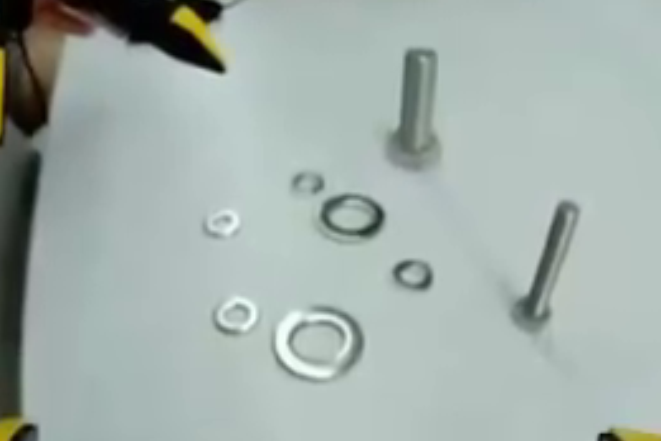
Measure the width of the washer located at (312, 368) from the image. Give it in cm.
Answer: Approximately 3.6 cm.
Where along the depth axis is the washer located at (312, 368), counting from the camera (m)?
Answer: Approximately 0.201 m.
